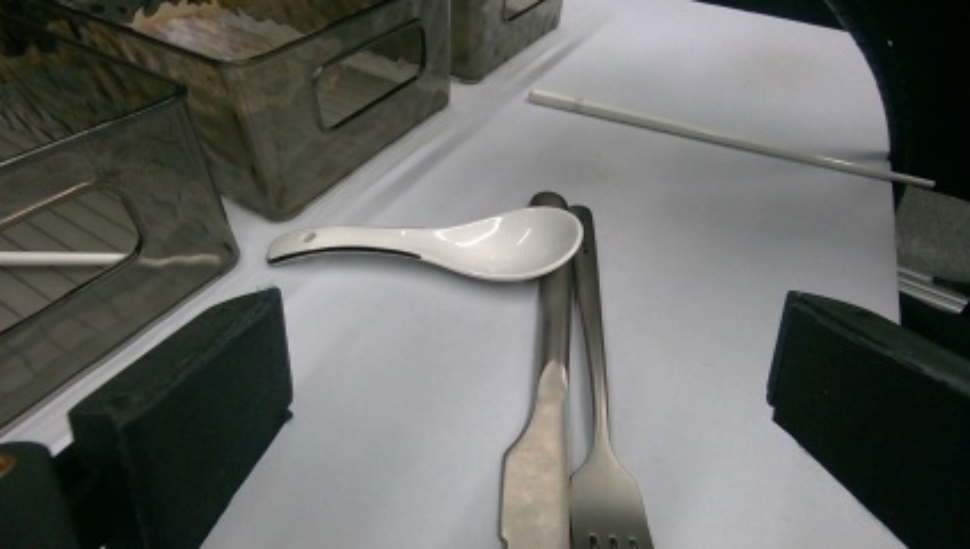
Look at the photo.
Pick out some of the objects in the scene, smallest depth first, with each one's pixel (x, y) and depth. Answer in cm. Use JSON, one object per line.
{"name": "silver fork", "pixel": [607, 508], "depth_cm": 15.0}
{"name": "silver knife", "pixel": [536, 472], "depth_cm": 15.8}
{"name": "transparent gray plastic bin", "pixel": [289, 99], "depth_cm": 20.5}
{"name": "white chopstick", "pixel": [94, 261], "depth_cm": 20.7}
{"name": "transparent gray plastic bin", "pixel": [113, 216], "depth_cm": 22.8}
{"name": "white spoon", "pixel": [525, 243], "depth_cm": 23.2}
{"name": "transparent gray plastic bin", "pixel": [486, 35], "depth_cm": 32.7}

